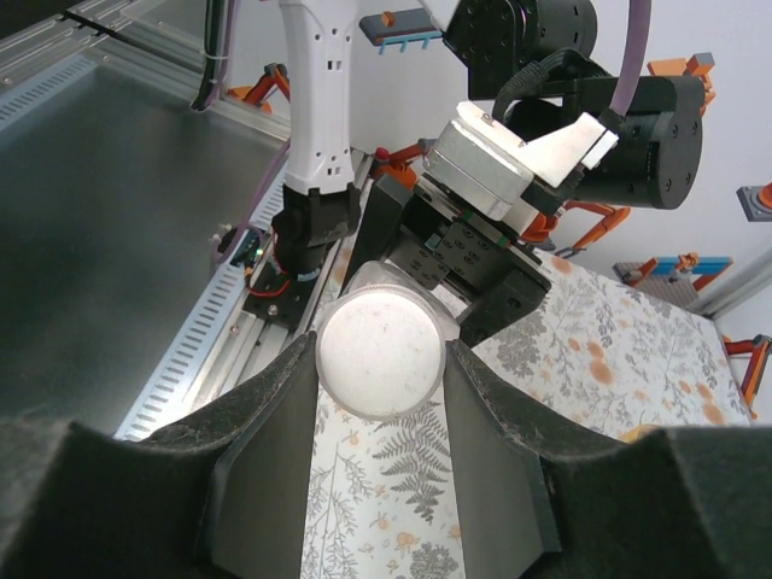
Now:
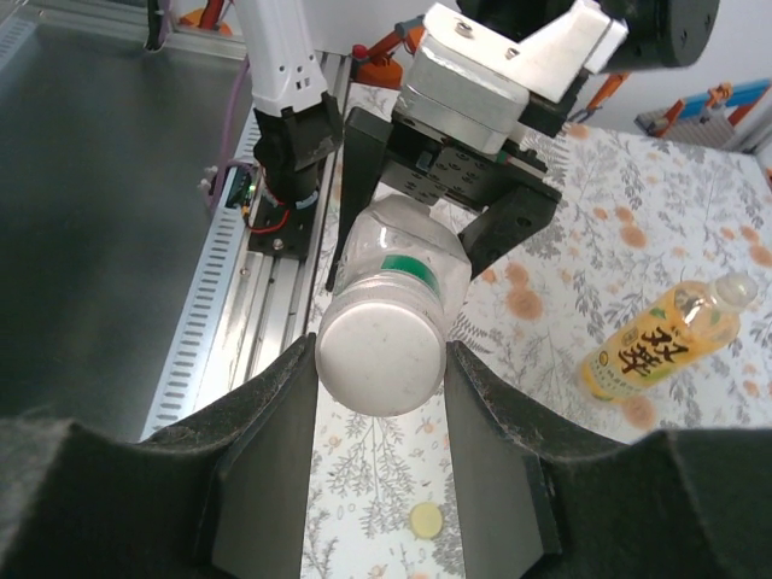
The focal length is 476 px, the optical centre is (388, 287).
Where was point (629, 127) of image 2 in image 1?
[607, 272]
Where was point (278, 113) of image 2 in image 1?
[304, 192]
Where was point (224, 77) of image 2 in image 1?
[254, 148]
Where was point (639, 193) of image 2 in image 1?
[611, 333]
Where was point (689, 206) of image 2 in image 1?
[653, 355]
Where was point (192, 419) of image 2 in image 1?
on the gripper
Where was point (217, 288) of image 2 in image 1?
[204, 340]
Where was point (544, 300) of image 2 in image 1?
hidden
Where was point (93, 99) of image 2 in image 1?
[131, 139]
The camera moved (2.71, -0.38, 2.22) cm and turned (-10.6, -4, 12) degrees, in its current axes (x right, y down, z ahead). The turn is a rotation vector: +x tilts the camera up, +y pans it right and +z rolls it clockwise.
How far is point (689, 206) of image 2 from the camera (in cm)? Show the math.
Same point in image 1: (653, 355)
Lens distortion: small
Corrected for the turn = (653, 355) rotated by (10.6, 4, -12) degrees = (698, 205)
Parallax in x = 698 - 689 = 9 px, too small to triangulate
Depth ≈ 72.2 cm
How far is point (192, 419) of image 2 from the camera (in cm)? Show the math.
Same point in image 1: it moves with the camera, so can't triangulate
Depth ≈ 8.5 cm
